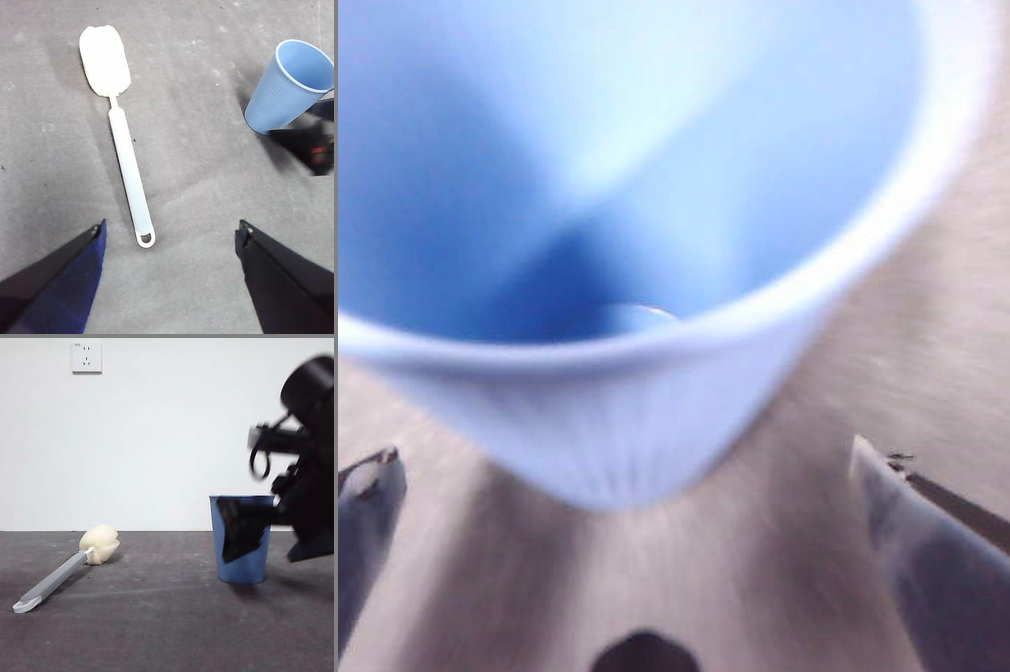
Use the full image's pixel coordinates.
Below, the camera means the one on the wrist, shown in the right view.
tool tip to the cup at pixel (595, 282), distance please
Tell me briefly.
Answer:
2 inches in a straight line.
